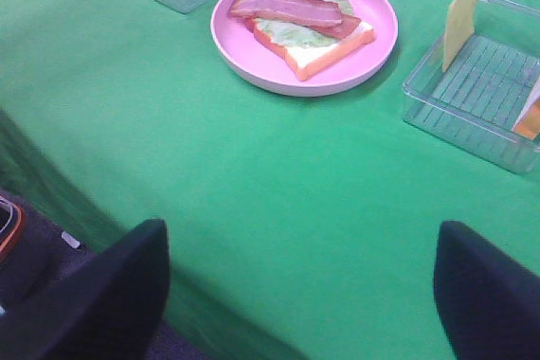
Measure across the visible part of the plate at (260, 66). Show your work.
True span ≈ 20.0 cm
Edges: (212, 32), (397, 32)
Apparent span = 397 - 212 = 185 px
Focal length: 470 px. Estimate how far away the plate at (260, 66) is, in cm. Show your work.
Depth = focal length × true span / apparent span = 470 × 20.0 / 185 = 50.8 cm
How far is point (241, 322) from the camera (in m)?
0.351
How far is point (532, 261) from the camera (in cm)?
37.0
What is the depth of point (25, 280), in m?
1.098
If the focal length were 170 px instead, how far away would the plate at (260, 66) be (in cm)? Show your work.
Depth = focal length × true span / apparent span = 170 × 20.0 / 185 = 18.4 cm
